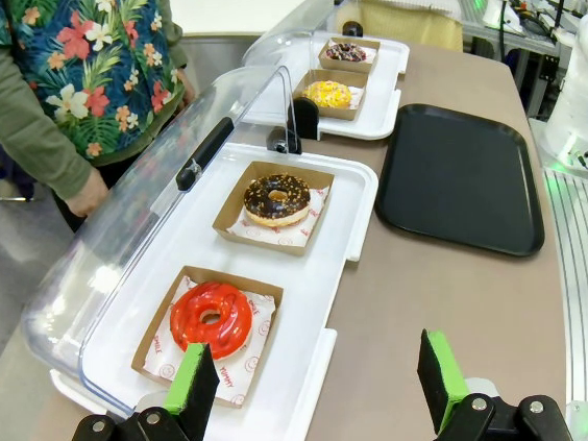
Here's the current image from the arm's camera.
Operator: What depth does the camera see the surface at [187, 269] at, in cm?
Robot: 44.3
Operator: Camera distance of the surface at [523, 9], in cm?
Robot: 168.6
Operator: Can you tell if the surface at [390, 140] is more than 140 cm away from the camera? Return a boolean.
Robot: False
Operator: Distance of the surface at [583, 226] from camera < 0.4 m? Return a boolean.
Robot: False
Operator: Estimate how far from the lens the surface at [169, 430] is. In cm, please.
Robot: 8.9
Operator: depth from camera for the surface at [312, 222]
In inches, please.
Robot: 20.2
